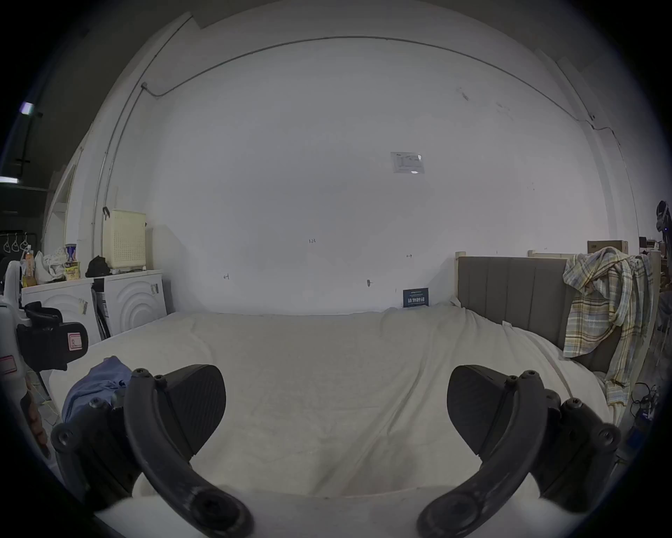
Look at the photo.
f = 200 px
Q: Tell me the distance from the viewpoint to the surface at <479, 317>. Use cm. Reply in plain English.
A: The camera is 78.8 cm from the surface at <479, 317>.
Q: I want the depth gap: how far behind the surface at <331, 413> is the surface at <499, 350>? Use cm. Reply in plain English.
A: It's 9.5 cm farther away.
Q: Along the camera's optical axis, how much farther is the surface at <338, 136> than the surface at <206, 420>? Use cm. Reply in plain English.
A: Around 114.1 cm deeper.
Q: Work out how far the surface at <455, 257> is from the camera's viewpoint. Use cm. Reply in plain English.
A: Roughly 118.5 cm.
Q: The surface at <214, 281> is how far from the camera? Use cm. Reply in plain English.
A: I'd say 129.8 cm.
